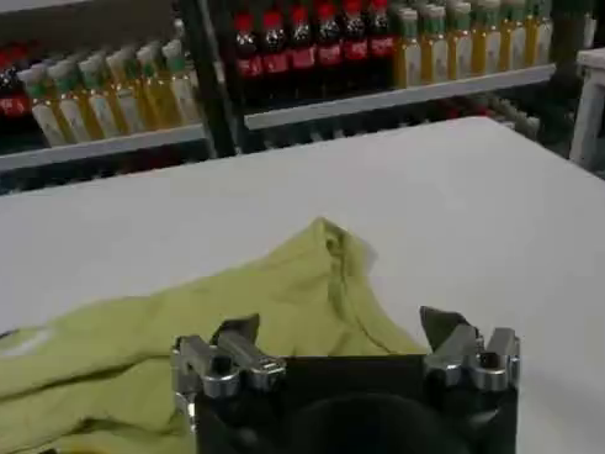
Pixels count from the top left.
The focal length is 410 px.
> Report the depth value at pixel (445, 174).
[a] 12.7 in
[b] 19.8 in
b
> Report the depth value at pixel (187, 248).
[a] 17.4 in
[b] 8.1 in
a
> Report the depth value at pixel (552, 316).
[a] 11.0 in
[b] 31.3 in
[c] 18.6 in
a
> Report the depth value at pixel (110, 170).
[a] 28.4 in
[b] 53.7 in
b
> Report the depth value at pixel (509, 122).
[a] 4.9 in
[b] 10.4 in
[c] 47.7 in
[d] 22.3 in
c
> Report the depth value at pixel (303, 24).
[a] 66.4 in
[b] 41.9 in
b
